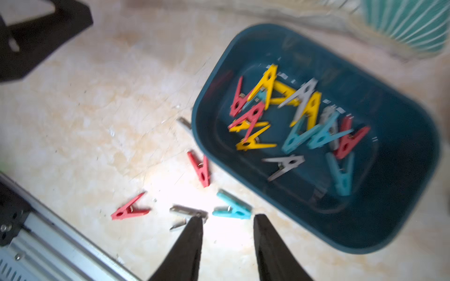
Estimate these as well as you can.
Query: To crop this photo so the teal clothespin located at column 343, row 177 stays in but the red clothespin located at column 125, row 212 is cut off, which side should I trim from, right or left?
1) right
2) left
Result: 2
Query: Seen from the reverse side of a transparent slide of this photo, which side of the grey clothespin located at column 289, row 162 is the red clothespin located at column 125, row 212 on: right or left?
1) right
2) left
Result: 1
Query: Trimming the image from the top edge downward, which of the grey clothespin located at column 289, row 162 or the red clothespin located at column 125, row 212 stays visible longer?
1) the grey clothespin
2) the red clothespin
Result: 2
